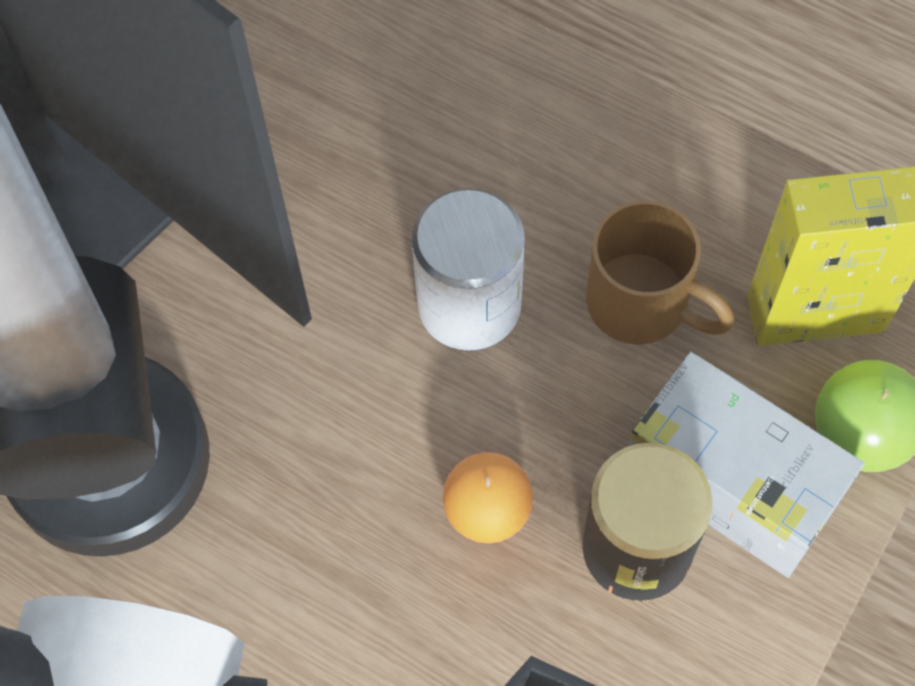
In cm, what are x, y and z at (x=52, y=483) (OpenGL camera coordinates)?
(-24.5, -8.5, -98.4)

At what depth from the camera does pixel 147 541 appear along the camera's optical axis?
1.088 metres

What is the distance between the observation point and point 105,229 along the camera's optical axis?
3.882 feet

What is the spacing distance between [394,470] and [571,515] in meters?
0.125

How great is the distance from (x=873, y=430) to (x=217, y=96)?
0.486 m

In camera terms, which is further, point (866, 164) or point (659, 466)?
point (866, 164)

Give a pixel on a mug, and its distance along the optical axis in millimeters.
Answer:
(649, 263), 1172 millimeters

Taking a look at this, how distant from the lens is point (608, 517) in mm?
986

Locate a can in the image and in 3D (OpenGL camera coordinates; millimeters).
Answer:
[645, 521], at (114, -108, -985)

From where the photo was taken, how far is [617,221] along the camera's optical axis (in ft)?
3.669

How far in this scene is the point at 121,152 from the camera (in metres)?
1.059

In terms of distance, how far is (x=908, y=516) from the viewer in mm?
1871

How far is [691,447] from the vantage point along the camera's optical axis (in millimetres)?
1041

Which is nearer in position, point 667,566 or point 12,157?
point 12,157

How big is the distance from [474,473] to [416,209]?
9.21 inches

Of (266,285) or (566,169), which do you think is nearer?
(266,285)

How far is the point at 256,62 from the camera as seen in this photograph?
1.250 metres

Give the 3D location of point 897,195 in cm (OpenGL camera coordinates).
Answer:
(27.1, 9.1, -100.2)

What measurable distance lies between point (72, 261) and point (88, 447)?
0.432 ft
